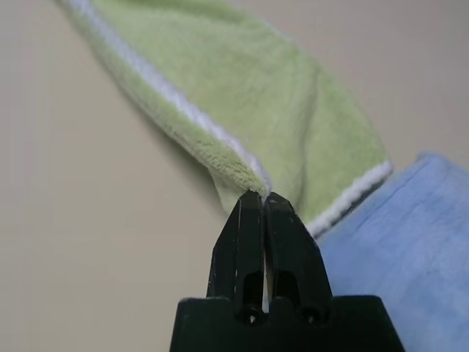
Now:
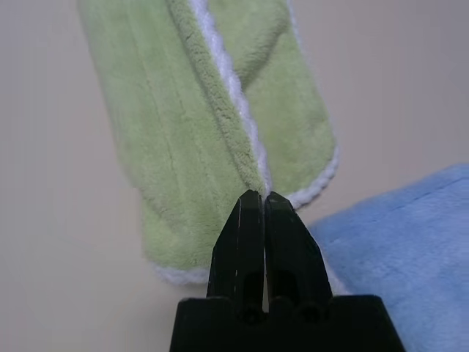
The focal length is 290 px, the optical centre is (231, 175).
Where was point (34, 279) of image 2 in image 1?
out of view
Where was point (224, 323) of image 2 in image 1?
on the gripper
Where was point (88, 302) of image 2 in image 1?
out of view
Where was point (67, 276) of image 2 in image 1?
out of view
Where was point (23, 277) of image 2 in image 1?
out of view
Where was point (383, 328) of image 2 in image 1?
on the gripper
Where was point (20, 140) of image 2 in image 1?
out of view
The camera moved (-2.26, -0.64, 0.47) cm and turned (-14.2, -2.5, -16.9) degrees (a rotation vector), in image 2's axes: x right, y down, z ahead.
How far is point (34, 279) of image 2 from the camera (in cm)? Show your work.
Match in image 1: out of view, so can't triangulate
Estimated depth ≈ 14.6 cm
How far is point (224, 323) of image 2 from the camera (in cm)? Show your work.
Match in image 1: it moves with the camera, so can't triangulate
Estimated depth ≈ 6.2 cm
